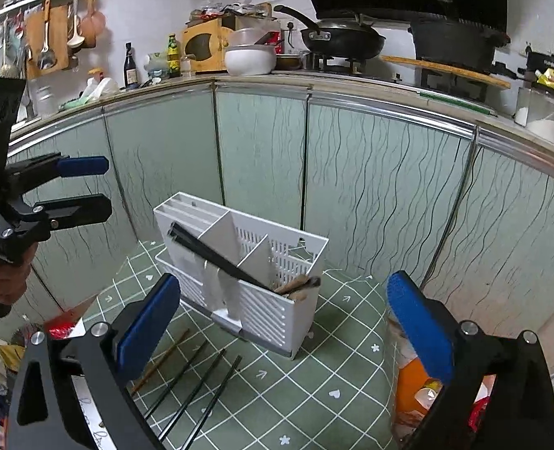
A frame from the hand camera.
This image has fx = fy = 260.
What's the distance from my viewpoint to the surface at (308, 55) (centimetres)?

About 98.0cm.

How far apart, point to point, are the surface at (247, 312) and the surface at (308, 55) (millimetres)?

About 1121mm.

